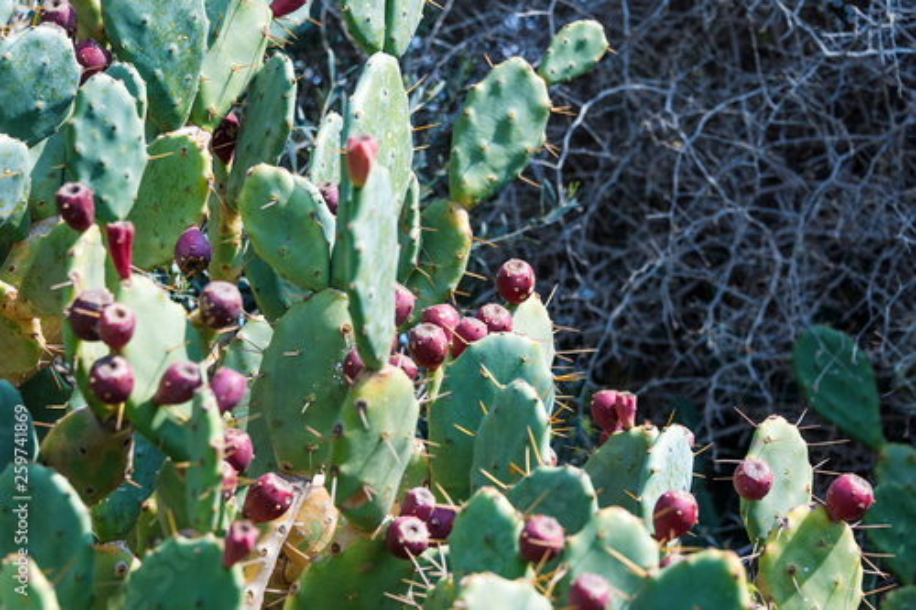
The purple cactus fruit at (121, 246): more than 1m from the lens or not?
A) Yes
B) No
A)

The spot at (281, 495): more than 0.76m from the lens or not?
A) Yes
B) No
A)

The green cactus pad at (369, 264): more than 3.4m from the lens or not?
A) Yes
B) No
B)

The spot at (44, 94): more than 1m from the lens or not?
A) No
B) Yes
B)

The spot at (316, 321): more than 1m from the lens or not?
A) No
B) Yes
B)

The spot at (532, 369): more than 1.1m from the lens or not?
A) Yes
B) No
A)

